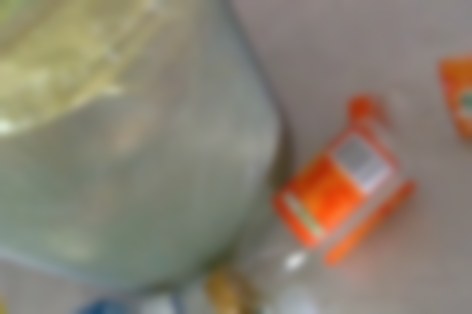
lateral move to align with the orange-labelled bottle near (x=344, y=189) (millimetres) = 57 right
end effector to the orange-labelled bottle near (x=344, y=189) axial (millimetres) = 192
